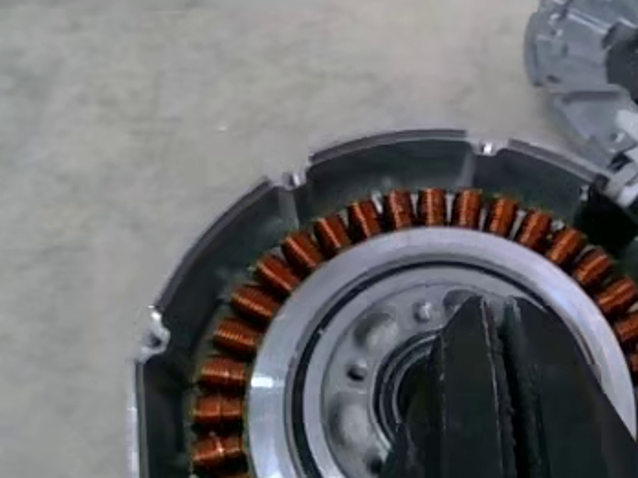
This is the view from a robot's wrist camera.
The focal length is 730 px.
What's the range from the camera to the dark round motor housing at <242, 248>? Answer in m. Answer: 0.113 metres
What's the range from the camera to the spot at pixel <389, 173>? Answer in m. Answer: 0.117 metres
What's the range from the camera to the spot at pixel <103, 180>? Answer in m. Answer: 0.159 metres
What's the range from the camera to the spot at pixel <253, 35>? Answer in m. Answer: 0.176 metres
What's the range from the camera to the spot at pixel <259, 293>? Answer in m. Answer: 0.110 metres
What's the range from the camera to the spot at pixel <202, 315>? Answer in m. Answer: 0.116 metres
